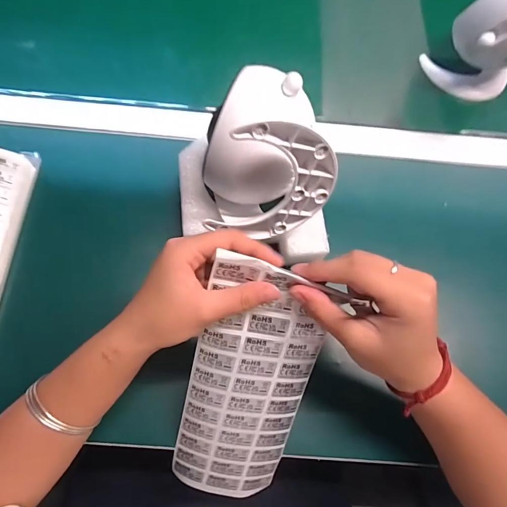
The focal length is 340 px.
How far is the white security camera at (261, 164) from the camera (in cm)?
30.3
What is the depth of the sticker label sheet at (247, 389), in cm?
29.1
